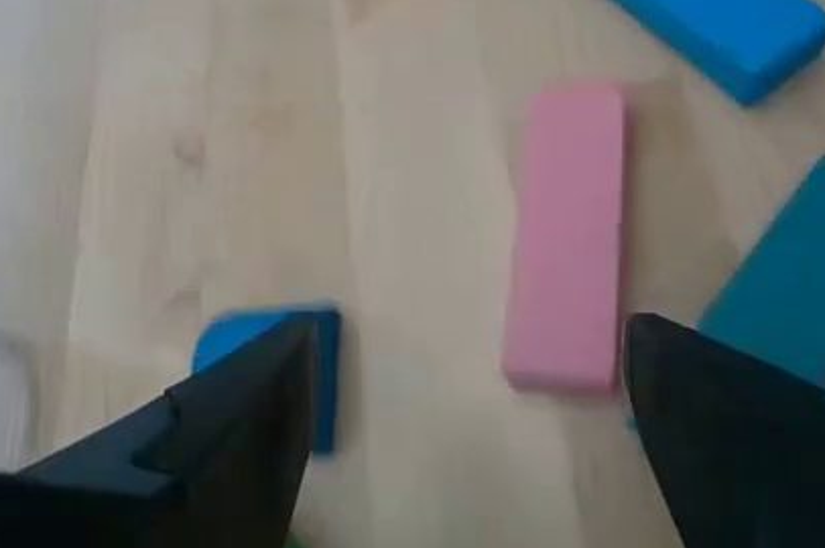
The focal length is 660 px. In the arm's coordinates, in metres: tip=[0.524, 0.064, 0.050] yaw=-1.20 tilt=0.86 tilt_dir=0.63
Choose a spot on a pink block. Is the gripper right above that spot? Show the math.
Pink block: at (561, 321)
Spot straight below the gripper: (524, 414)
Error right in the image ≈ 0.012 m
Error up in the image ≈ 0.016 m
Image right, in the arm's axes = (cos(yaw), sin(yaw)) = (cos(-1.20), sin(-1.20)) = (0.362, -0.932)
Image up, in the arm's axes = (-sin(yaw), cos(yaw)) = (0.932, 0.362)
Move = error right × image right + error up × image up = 0.012 × (0.362, -0.932) + 0.016 × (0.932, 0.362) = (0.019, -0.005) m
New position = tip + move = (0.524, 0.064) + (0.019, -0.005) = (0.543, 0.059) m
Length of the move = √(0.019² + (-0.005)²) = 0.01965 m
Lined up (within 0.02 m)? 0.01965 < 0.02, so yes
